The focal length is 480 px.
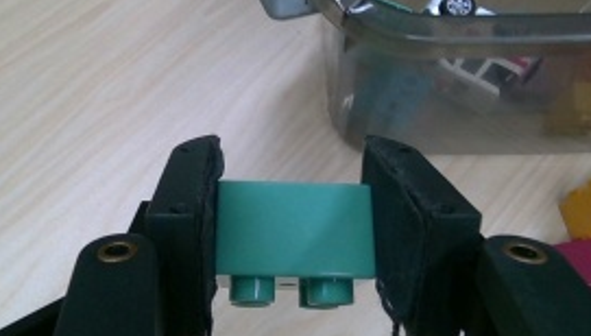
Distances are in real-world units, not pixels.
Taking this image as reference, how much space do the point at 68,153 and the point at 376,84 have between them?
0.179 meters

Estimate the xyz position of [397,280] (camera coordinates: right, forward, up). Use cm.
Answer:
(1.8, 8.6, -2.0)

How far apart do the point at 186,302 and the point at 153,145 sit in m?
0.201

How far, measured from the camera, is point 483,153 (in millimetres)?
262

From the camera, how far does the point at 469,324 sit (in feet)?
0.259

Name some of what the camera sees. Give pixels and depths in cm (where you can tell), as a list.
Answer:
- smoky clear bin [485, 27]
- teal brick [293, 230]: 9.5 cm

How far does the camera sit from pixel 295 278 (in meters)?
0.094

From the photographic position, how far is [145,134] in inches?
10.50

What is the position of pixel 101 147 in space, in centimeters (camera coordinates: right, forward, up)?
(-11.2, 26.3, 1.2)

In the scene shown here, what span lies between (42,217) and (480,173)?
238mm

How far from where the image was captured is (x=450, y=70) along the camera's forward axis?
0.573ft

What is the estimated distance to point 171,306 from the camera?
0.077 m

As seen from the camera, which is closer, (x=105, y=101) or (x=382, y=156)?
(x=382, y=156)

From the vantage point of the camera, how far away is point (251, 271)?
0.299ft

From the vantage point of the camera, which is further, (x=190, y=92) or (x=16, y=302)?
(x=190, y=92)

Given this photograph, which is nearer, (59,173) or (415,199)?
(415,199)

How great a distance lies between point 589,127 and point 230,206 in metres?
0.202

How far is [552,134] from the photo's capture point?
9.30 inches
